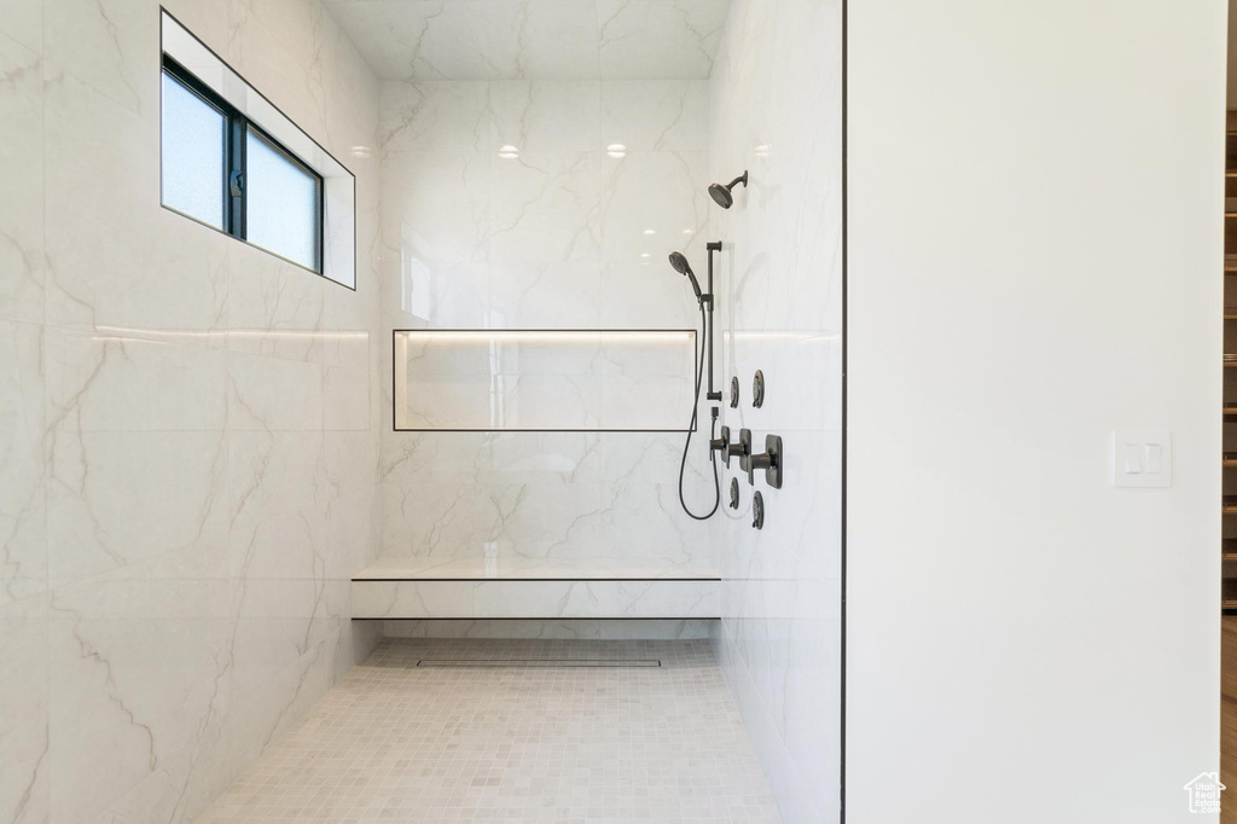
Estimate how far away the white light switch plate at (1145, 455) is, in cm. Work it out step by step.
Edges: (1113, 459), (1172, 459)
Physical span ≈ 9.8 cm
Apparent span = 1172 − 1113 = 59 px
Focal length ≈ 650 px
Depth = focal length × physical span ÷ apparent span = 650 × 9.8 ÷ 59 = 108.0 cm
